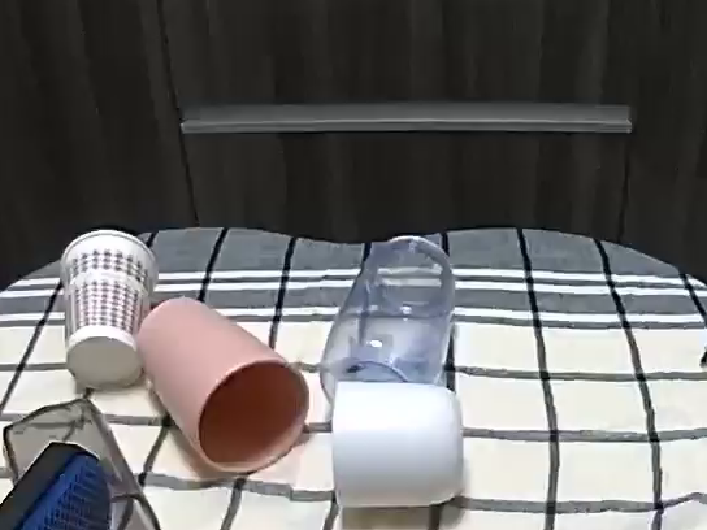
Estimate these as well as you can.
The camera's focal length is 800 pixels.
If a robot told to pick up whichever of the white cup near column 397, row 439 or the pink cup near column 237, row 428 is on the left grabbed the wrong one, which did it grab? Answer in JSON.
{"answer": "the white cup"}
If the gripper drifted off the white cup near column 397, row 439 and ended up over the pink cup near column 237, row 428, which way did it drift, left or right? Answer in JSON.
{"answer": "left"}
